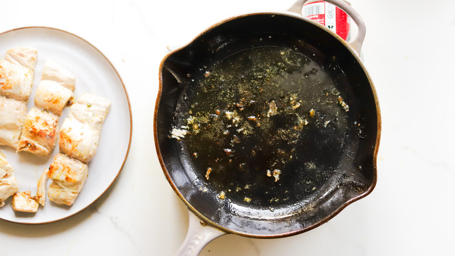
Measured end to end, the seasoned fish fillet @ 83,127 is approximately eight centimetres.
Width-wise, the cooked fish roll @ 66,179 comes in at five centimetres.
The width of the seasoned fish fillet @ 83,127 is five centimetres.
